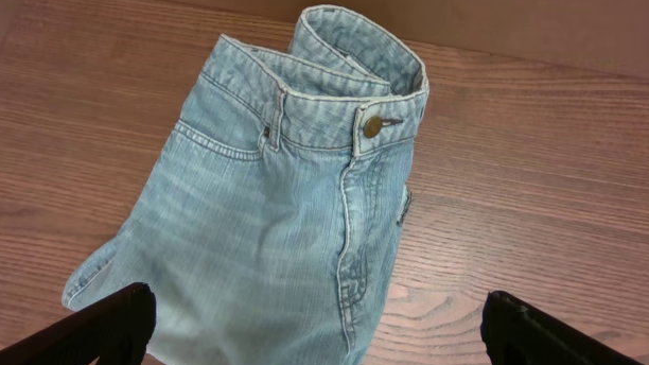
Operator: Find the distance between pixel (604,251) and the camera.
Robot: 32.0 centimeters
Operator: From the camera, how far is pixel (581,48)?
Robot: 32.7 centimeters
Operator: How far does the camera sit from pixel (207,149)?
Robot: 30.6 centimeters
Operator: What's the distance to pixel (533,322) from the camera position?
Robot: 7.5 centimeters
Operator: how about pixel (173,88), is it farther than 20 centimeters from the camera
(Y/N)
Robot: Y
